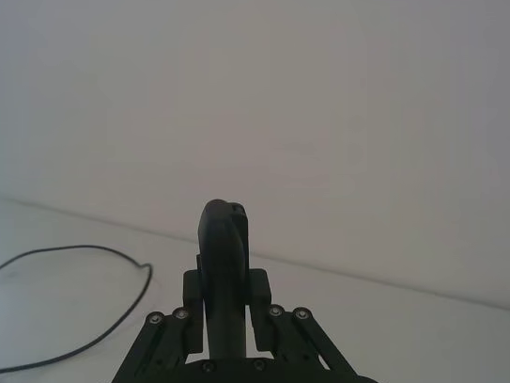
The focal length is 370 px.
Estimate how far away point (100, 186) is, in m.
0.741
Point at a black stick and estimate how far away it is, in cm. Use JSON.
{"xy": [222, 234], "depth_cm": 14.9}
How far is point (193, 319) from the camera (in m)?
0.151
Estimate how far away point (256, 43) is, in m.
0.469
